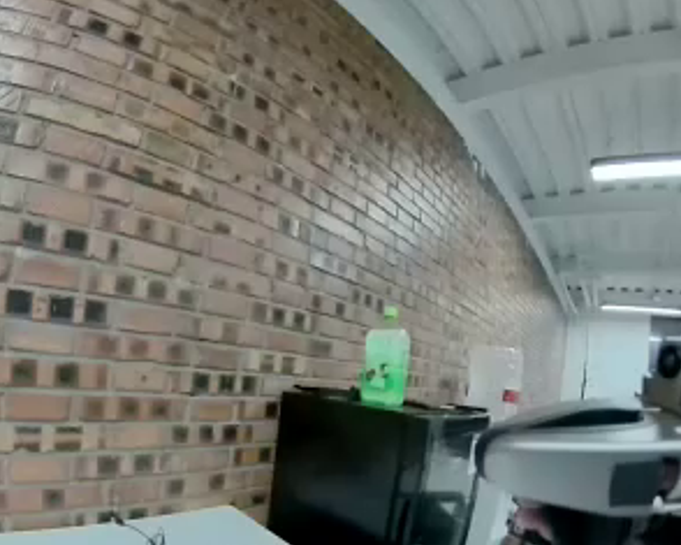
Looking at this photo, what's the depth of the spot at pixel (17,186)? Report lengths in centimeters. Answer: 45.8 cm
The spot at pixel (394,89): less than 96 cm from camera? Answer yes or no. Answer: no
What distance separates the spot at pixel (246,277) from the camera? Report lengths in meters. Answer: 0.817 m
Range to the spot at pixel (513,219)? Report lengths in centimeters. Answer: 297.8 cm
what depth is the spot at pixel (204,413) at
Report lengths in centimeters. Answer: 67.4 cm
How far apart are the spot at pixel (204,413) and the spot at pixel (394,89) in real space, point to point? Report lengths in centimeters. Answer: 150.7 cm
